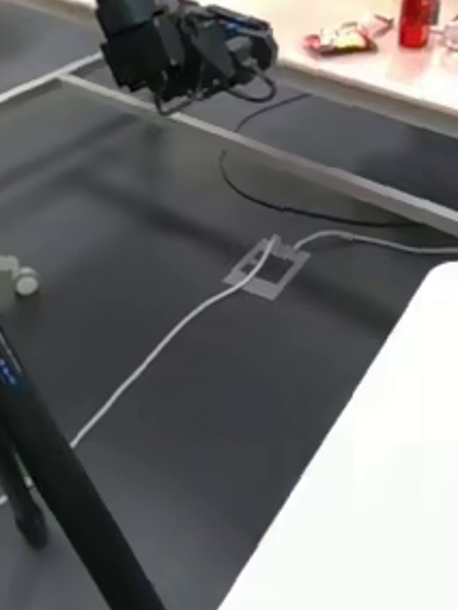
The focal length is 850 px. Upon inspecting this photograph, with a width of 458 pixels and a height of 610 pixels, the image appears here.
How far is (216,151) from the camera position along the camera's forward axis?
2577mm

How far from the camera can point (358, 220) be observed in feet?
7.337

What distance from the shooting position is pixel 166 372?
6.027ft

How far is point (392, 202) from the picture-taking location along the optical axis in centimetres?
206.9

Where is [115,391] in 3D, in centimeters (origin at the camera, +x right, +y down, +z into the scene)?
(-23.4, 17.3, 179.4)

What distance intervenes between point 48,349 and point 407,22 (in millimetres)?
1050

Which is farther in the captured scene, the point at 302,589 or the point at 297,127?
the point at 297,127

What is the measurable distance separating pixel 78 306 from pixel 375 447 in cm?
148.2

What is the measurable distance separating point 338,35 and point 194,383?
788 mm

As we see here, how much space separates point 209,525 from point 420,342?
0.936 m

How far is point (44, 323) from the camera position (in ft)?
6.466

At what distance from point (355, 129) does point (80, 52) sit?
114.7cm

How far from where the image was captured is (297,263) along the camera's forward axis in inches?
82.89

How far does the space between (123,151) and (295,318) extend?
965mm

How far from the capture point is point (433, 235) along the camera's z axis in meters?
2.166

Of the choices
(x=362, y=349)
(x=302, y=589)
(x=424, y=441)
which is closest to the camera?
(x=302, y=589)

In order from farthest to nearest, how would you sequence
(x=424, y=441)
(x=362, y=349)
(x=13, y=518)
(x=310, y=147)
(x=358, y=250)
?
1. (x=310, y=147)
2. (x=358, y=250)
3. (x=362, y=349)
4. (x=13, y=518)
5. (x=424, y=441)

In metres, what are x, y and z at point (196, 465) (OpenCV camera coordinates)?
(-0.059, 0.292, 1.639)

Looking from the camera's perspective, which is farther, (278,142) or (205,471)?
(278,142)

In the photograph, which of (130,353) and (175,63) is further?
(130,353)

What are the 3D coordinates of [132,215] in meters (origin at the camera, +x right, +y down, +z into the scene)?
(-0.265, -0.248, 2.314)

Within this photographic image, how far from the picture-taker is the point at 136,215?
7.587ft

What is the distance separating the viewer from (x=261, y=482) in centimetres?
160.0
